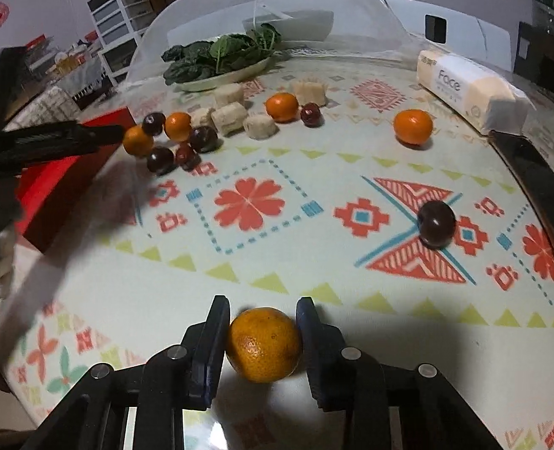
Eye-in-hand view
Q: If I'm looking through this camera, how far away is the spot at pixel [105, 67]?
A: 1216 millimetres
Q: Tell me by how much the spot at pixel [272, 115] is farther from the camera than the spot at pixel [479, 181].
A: 74 millimetres
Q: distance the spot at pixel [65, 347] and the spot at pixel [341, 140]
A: 292 millimetres
